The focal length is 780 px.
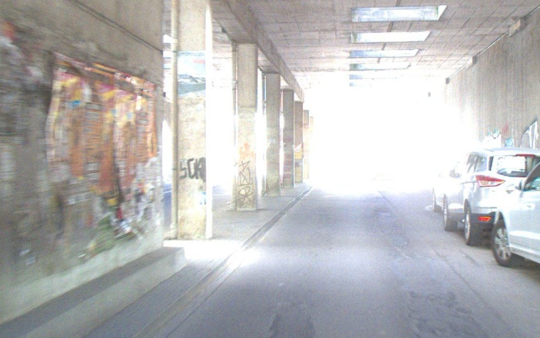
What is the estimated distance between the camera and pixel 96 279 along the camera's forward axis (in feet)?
24.0

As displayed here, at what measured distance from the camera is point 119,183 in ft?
26.2

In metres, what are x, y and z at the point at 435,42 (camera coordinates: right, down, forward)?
(5.27, -3.85, 24.66)

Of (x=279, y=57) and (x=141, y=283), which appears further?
(x=279, y=57)

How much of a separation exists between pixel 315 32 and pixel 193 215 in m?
10.2

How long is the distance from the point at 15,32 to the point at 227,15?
36.0ft

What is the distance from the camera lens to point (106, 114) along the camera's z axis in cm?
754

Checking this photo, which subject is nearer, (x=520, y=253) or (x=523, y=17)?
(x=520, y=253)

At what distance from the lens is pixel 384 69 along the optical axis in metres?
32.1

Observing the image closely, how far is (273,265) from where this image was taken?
11.2m

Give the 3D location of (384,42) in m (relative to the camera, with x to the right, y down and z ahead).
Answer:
(3.62, -3.81, 24.59)

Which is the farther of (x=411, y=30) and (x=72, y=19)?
(x=411, y=30)

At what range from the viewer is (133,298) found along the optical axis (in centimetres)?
752

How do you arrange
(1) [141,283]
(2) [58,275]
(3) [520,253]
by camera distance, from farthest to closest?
(3) [520,253]
(1) [141,283]
(2) [58,275]

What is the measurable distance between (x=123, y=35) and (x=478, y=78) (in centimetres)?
2209

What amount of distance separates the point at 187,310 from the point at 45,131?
2636 millimetres

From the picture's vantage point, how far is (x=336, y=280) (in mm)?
9911

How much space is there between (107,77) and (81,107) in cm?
78

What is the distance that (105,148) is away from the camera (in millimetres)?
7603

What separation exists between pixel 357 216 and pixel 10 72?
15400 mm

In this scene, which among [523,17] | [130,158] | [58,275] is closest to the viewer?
[58,275]

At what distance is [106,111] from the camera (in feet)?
25.0

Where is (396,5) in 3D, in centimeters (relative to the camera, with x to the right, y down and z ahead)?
(302, -371, 1849)
